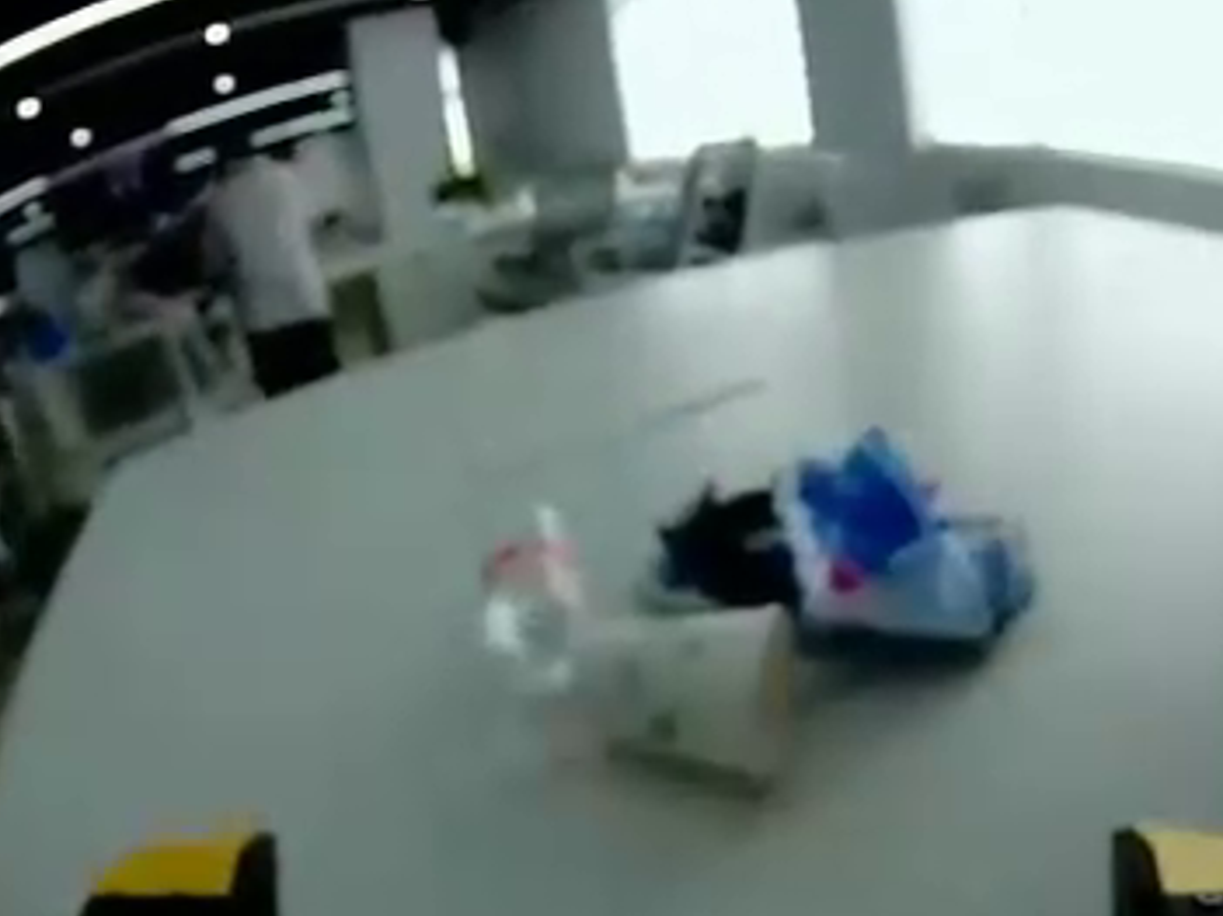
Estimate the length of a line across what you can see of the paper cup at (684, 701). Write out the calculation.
Real size ≈ 5.7 cm
Endpoints: (684, 618), (684, 761)
Apparent size = 761 - 618 = 143 px
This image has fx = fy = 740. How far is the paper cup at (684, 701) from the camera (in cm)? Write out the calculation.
Distance = focal length × real size / apparent size = 740 × 5.7 / 143 = 29.5 cm
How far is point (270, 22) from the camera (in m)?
3.673
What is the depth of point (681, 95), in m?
3.752
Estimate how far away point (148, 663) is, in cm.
41.5
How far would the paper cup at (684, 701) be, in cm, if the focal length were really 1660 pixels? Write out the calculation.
Distance = focal length × real size / apparent size = 1660 × 5.7 / 143 = 66.2 cm
